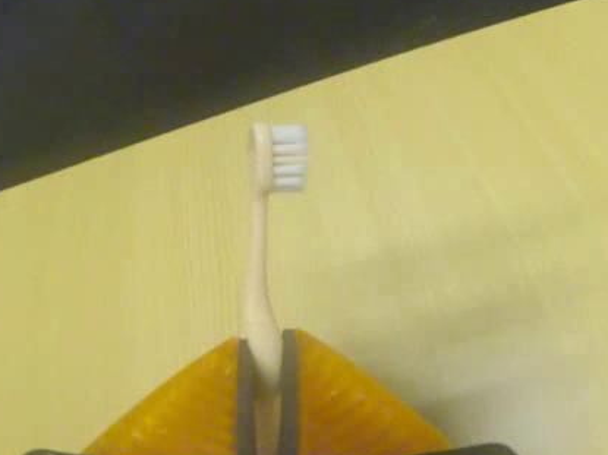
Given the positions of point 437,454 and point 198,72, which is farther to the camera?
point 198,72

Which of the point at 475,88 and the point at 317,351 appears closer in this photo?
the point at 317,351

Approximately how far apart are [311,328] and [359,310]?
0.104 feet

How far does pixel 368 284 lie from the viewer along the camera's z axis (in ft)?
0.990

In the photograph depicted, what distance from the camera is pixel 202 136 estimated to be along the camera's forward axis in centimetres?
41.3

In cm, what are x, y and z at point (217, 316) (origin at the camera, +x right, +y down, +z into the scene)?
(-5.5, 6.7, 31.1)

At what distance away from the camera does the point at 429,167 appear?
338 millimetres

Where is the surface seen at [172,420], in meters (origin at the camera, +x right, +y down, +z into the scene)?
(-0.028, 0.051, 0.099)

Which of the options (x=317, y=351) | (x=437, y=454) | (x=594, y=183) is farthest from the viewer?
(x=594, y=183)

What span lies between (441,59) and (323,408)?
38.1cm

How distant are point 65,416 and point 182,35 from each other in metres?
0.426

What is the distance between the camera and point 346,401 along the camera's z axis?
111 mm

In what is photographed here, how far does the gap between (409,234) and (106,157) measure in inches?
11.57

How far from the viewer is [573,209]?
0.950 ft

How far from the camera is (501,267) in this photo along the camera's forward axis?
0.933 ft

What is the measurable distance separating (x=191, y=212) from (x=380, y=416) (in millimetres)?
290

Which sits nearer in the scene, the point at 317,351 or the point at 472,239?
the point at 317,351

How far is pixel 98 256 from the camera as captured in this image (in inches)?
14.21

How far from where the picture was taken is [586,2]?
1.277ft

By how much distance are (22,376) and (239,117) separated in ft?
1.017

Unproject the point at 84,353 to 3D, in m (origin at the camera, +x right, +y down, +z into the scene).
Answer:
(-0.153, 0.107, 0.311)

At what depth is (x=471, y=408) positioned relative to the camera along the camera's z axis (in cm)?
24.2

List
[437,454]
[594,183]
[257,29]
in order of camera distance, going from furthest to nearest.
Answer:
[257,29] > [594,183] > [437,454]
